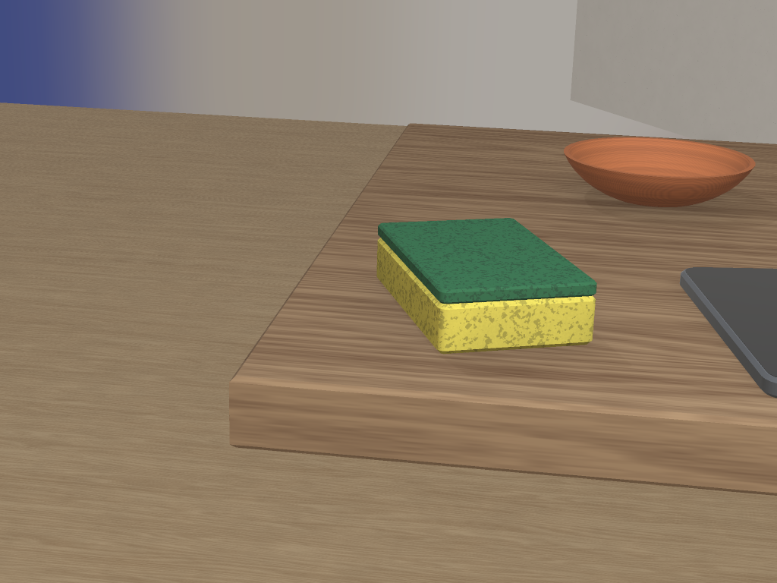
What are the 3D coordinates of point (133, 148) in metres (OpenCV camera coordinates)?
(-0.897, -0.502, 4.754)

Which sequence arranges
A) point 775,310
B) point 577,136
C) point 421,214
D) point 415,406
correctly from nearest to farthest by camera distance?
point 415,406 < point 775,310 < point 421,214 < point 577,136

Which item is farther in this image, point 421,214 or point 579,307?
point 421,214

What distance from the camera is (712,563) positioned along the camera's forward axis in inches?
81.43

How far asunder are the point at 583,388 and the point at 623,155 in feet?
1.195

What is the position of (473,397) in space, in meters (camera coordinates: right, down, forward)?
(0.032, 0.040, 0.508)

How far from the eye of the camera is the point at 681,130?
5272mm

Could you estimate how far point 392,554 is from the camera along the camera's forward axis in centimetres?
206.6

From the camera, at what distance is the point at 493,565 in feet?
6.707

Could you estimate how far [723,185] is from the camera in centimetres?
77.0

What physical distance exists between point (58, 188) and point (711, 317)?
12.405ft

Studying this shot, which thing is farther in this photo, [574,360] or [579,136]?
[579,136]

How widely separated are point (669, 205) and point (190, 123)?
14.969 feet

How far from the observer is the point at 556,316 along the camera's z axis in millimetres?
555

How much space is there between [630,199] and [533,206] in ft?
0.186

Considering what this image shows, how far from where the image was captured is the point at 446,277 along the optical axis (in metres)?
0.555

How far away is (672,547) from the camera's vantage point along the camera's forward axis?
211.3 cm

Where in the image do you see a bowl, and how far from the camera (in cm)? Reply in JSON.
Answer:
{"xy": [660, 164], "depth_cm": 85.1}
